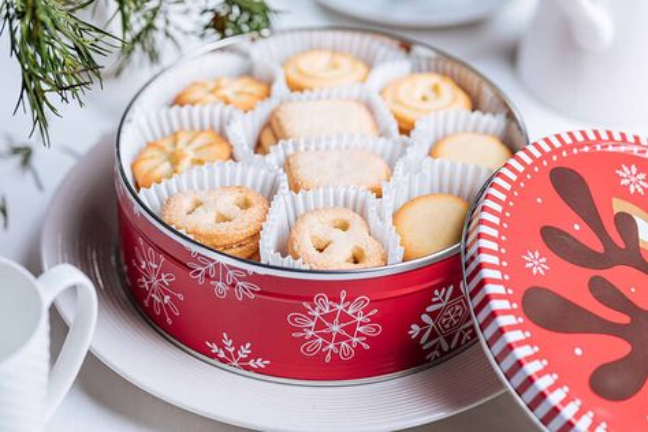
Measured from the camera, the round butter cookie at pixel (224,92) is 0.730 m away.
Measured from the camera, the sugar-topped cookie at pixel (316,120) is 0.706 m away.
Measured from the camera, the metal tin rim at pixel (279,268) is 0.595 m away.
